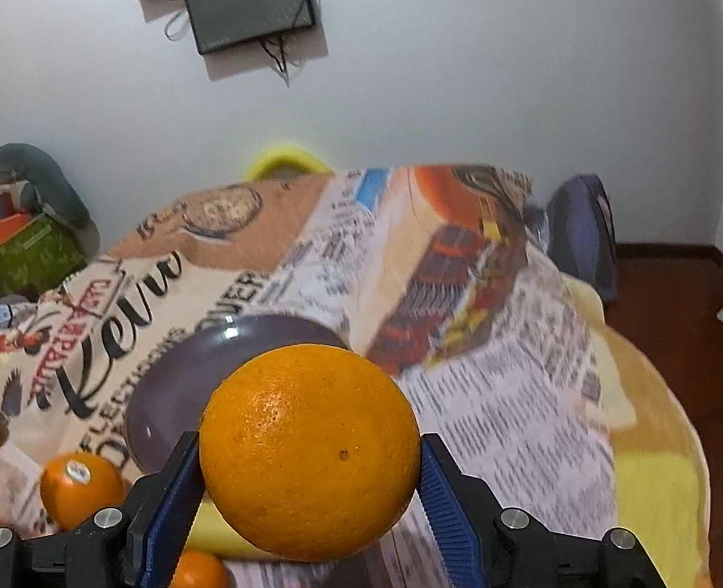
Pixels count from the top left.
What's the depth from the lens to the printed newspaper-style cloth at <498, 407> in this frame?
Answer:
0.271 m
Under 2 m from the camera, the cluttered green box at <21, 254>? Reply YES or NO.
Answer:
YES
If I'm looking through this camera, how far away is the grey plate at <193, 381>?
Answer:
0.314 m
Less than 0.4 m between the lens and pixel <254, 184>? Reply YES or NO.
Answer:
NO
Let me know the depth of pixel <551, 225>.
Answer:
1.299 m
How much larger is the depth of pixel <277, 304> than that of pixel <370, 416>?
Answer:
0.320 m
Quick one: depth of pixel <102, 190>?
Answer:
1.340 m
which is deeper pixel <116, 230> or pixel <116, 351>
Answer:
pixel <116, 230>
